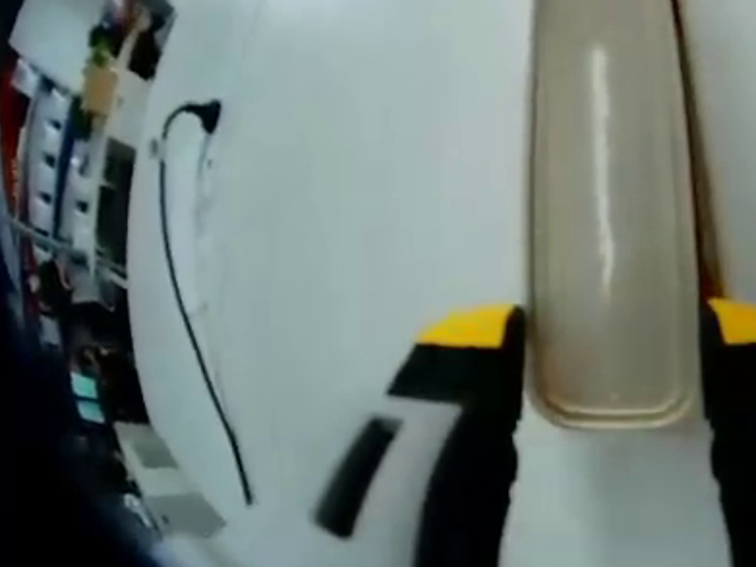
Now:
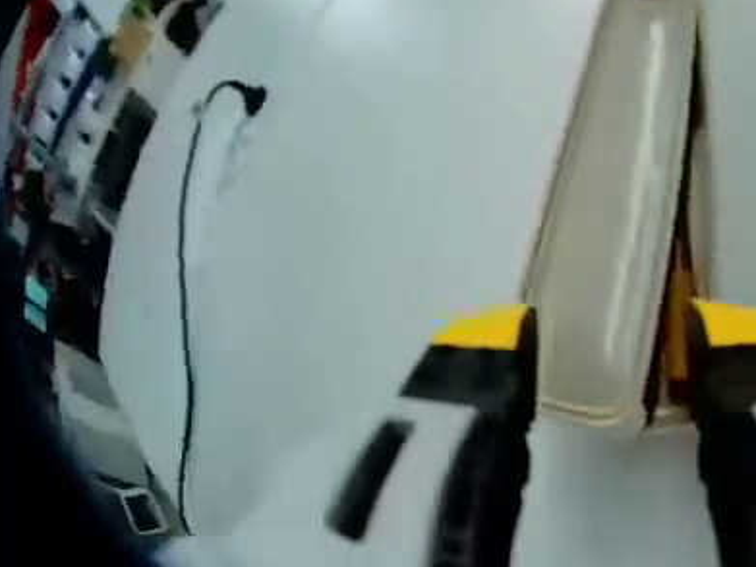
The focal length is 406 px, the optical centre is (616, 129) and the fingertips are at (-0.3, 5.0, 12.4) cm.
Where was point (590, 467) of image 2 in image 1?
[598, 461]
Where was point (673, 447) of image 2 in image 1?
[684, 439]
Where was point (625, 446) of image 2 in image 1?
[633, 440]
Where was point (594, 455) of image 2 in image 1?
[601, 449]
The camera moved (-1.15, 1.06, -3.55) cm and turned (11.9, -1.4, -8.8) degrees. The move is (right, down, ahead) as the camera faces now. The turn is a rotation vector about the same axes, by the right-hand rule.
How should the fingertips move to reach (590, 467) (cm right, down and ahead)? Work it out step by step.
Match in image 1: (598, 461)
Lens distortion: large, but it has little effect on this depth
With the camera's turn undone = (598, 461) rotated by (-11.9, 1.4, 8.8) degrees = (535, 624)
Disparity in y = 624 - 467 = 157 px
Pixels from centre = 624 - 129 = 495 px
Depth = (focal length * move down - pixels from centre * move ahead) / disparity = (406 * 1.06 - 495 * (-3.55)) / 157 = (430.36 - (-1757.25)) / 157 = 2187.61 / 157 = 13.9 cm
Right of the camera: about -1.2 cm
Down from the camera: about 15.6 cm
Offset = (right, down, depth) - fingertips = (-1.2, 15.6, 13.9) - (-0.3, 5.0, 12.4) = (-0.9, 10.6, 1.5) cm
If I closed now, would that point be between the fingertips? no
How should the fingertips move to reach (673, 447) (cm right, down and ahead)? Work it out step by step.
Match in image 1: (684, 439)
Lens distortion: large, but it has little effect on this depth
With the camera's turn undone = (684, 439) rotated by (-11.9, 1.4, 8.8) degrees = (644, 612)
Disparity in y = 612 - 447 = 165 px
Pixels from centre = 612 - 129 = 483 px
Depth = (focal length * move down - pixels from centre * move ahead) / disparity = (406 * 1.06 - 483 * (-3.55)) / 165 = (430.36 - (-1714.65)) / 165 = 2145.01 / 165 = 13.0 cm
Right of the camera: about 2.4 cm
Down from the camera: about 13.3 cm
Offset = (right, down, depth) - fingertips = (2.4, 13.3, 13.0) - (-0.3, 5.0, 12.4) = (2.7, 8.3, 0.6) cm
If I closed now, would that point be between the fingertips? no
